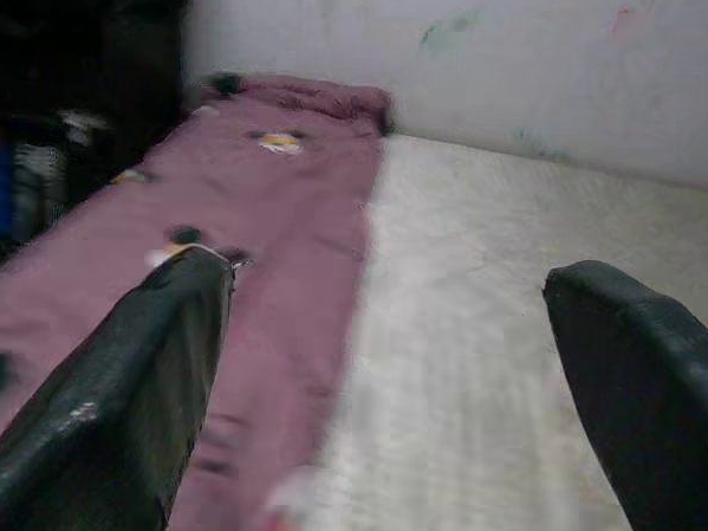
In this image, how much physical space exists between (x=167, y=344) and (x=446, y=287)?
748mm

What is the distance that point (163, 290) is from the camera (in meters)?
0.076

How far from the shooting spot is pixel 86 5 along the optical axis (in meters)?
0.927

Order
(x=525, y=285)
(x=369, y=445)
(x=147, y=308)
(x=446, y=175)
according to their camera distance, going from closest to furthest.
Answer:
1. (x=147, y=308)
2. (x=369, y=445)
3. (x=525, y=285)
4. (x=446, y=175)

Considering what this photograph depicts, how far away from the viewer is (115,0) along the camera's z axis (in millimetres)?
947

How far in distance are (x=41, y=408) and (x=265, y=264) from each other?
0.683 meters

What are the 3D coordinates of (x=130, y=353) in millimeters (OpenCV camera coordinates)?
(-29, 11, 62)

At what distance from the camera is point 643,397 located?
0.071m

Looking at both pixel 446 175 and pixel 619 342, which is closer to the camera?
pixel 619 342

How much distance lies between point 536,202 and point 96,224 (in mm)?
906

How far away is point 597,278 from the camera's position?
0.288 ft

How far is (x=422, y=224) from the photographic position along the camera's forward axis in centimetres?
95.3

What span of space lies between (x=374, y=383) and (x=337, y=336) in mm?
76

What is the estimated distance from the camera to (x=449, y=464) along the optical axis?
1.734 ft

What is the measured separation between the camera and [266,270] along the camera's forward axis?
0.720 meters

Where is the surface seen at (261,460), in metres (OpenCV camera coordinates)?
(-0.088, 0.186, 0.466)

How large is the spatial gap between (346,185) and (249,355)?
0.499m

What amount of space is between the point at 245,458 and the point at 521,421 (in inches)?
13.04

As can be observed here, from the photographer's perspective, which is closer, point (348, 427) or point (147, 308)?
point (147, 308)

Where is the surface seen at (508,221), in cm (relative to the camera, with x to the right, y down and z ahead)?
(32.5, -9.3, 100.9)

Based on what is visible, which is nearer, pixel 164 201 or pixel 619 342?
pixel 619 342

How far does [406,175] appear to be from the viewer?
113.1cm

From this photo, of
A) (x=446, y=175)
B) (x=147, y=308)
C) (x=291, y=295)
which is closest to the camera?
(x=147, y=308)
